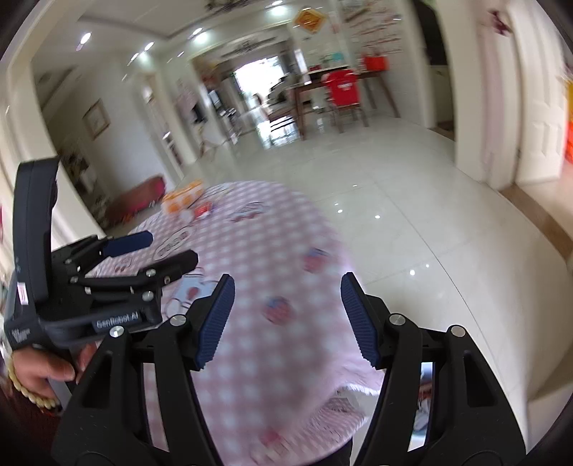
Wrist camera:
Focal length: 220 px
**Camera-wise, the spot at pixel <320, 297> or the spot at pixel <205, 101>, which is closer?
(1) the spot at pixel <320, 297>
(2) the spot at pixel <205, 101>**
1

**Camera-wise, the spot at pixel <350, 399> or the spot at pixel <147, 336>, which is closer?
(1) the spot at pixel <147, 336>
(2) the spot at pixel <350, 399>**
1

**Camera-wise, the spot at pixel <146, 183> or the spot at pixel <468, 251>, which is closer?
(1) the spot at pixel <468, 251>
(2) the spot at pixel <146, 183>**
1

**I'd like the distance from the camera to the spot at pixel <374, 272>.
(1) 974 mm
(2) 1429 mm**
1

**dist the spot at pixel <374, 272> to the spot at pixel <205, 101>?
(1) 14767 mm
(2) 7878 mm
(3) 4203 mm
(4) 2242 mm**
3

**What's the spatial distance between the spot at pixel <350, 399> and the spot at pixel <320, 297>?
(1) 535 mm
(2) 302 mm
(3) 1674 mm
(4) 946 mm**
1

